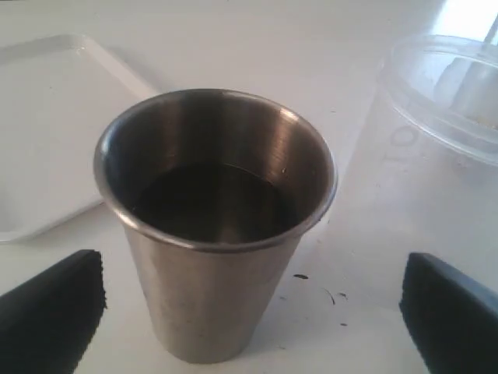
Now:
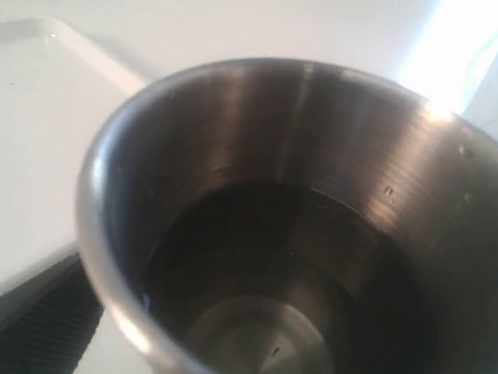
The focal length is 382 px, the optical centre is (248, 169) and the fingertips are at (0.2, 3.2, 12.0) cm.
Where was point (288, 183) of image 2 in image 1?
[216, 162]
